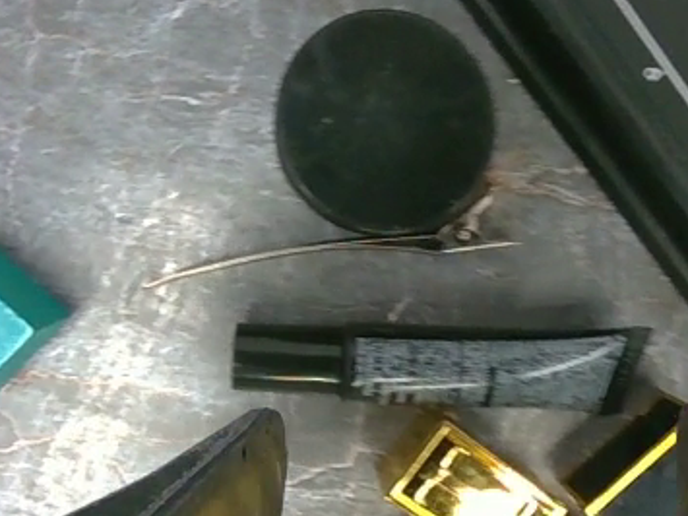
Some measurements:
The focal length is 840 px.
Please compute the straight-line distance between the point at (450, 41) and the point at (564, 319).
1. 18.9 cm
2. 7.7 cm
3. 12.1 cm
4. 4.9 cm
2
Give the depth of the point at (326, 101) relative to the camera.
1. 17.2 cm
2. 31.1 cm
1
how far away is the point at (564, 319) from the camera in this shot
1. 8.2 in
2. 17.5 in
1
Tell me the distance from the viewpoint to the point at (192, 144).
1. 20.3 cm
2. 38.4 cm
1
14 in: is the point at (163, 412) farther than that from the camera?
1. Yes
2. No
2
